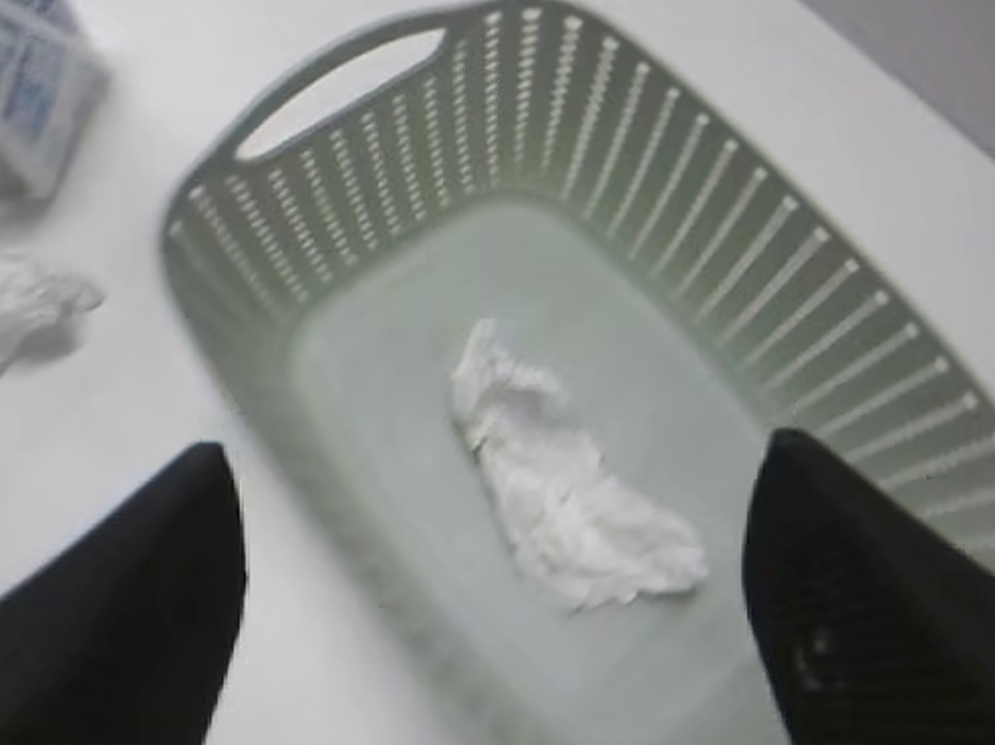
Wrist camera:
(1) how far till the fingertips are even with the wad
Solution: 5.8 inches
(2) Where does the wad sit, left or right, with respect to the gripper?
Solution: right
